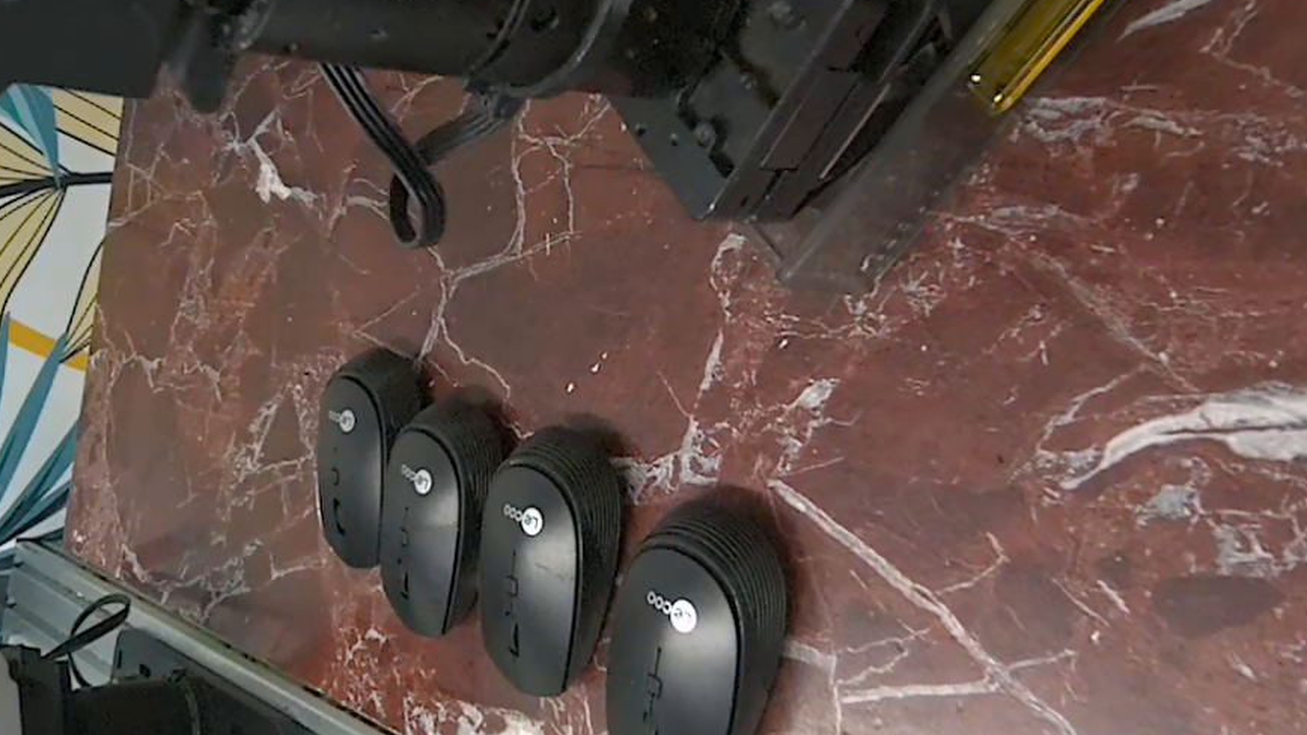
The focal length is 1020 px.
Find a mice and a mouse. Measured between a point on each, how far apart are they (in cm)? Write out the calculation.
Mice: at (444, 454), depth: about 42.9 cm
Mouse: at (705, 580), depth: about 33.5 cm
Gap in the image plane: about 10.5 cm
Depth gap = 42.9 - 33.5 = 9.4 cm
Distance = sqrt(gap in the image plane^2 + depth gap^2) = sqrt(10.5^2 + 9.4^2) = 14.1 cm
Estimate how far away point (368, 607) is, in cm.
49.9
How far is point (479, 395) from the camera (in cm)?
46.3
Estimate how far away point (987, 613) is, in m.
0.303
